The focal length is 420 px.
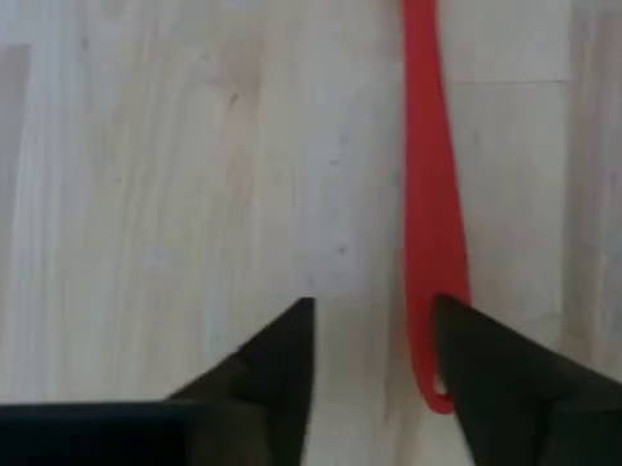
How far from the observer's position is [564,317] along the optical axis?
0.110 metres

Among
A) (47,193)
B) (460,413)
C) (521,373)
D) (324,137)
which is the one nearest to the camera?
(521,373)

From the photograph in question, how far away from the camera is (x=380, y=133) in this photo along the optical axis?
0.417 feet

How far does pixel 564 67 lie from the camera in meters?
0.115

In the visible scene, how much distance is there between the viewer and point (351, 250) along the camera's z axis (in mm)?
126

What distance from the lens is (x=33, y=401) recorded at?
0.505ft

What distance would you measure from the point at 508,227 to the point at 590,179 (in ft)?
0.083

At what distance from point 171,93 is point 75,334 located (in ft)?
0.292

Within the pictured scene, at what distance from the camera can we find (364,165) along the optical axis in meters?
0.128

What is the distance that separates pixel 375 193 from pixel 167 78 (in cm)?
8.3

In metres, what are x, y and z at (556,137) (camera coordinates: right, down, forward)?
(0.069, -0.027, 0.115)

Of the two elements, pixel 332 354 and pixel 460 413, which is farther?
pixel 332 354

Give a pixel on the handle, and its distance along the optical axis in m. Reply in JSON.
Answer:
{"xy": [434, 246], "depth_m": 0.117}

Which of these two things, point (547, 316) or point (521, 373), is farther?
point (547, 316)

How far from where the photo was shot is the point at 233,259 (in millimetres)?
135

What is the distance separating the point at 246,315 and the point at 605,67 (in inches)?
5.00

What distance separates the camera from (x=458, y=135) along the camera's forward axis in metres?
0.121

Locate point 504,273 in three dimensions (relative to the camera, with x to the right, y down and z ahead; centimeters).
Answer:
(5.5, 1.1, 11.5)
